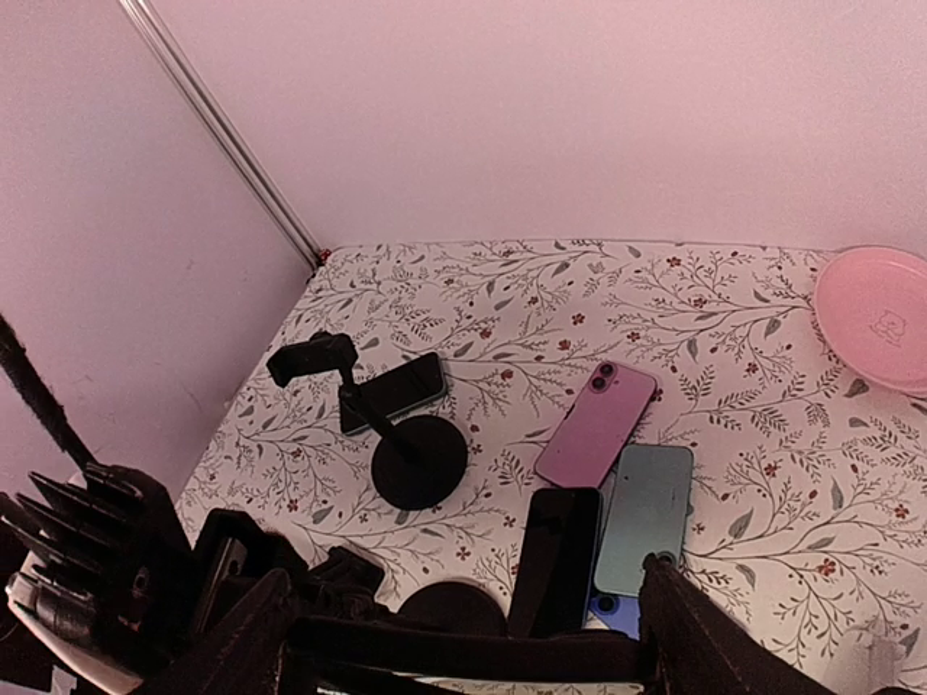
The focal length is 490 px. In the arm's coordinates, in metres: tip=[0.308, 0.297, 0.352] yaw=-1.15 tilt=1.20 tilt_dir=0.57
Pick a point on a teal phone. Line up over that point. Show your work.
Teal phone: at (648, 506)
Where the gripper would land: (627, 665)
Gap right in the picture ≈ 0.039 m
Gap up in the picture ≈ 0.135 m
Picture right, in the arm's axes = (cos(yaw), sin(yaw)) = (cos(-1.15), sin(-1.15)) = (0.408, -0.913)
Picture up, in the arm's axes = (-sin(yaw), cos(yaw)) = (0.913, 0.408)
Move = gap right × picture right + gap up × picture up = 0.039 × (0.408, -0.913) + 0.135 × (0.913, 0.408) = (0.139, 0.019) m
New position = tip + move = (0.308, 0.297) + (0.139, 0.019) = (0.447, 0.316) m
Length of the move = √(0.139² + 0.019²) = 0.140 m
Already lined up (within 0.02 m)? 0.140 ≥ 0.02, so no
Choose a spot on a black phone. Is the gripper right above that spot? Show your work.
Black phone: at (561, 532)
Where the gripper would land: (627, 665)
Gap right in the picture ≈ -0.042 m
Gap up in the picture ≈ 0.127 m
Picture right, in the arm's axes = (cos(yaw), sin(yaw)) = (cos(-1.15), sin(-1.15)) = (0.408, -0.913)
Picture up, in the arm's axes = (-sin(yaw), cos(yaw)) = (0.913, 0.408)
Move = gap right × picture right + gap up × picture up = -0.042 × (0.408, -0.913) + 0.127 × (0.913, 0.408) = (0.099, 0.090) m
New position = tip + move = (0.308, 0.297) + (0.099, 0.090) = (0.407, 0.387) m
Length of the move = √(0.099² + 0.090²) = 0.134 m
Lined up (within 0.02 m)? 0.134 ≥ 0.02, so no
